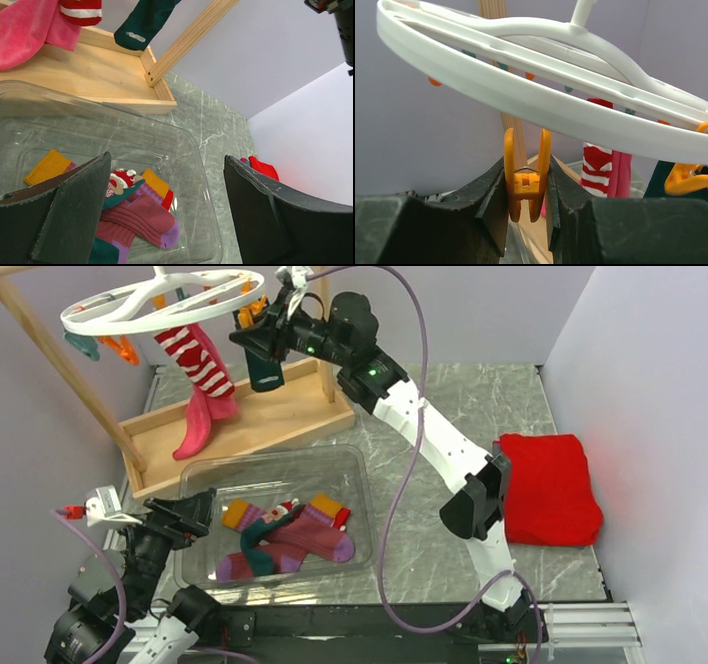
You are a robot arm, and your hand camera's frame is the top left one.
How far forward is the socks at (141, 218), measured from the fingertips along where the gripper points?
approx. 5.5 centimetres
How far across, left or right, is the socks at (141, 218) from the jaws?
left: 6.1 centimetres
